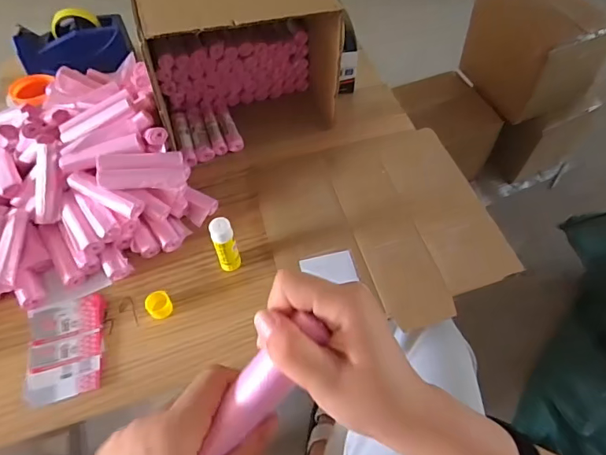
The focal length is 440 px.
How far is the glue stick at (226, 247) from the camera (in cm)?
62.6
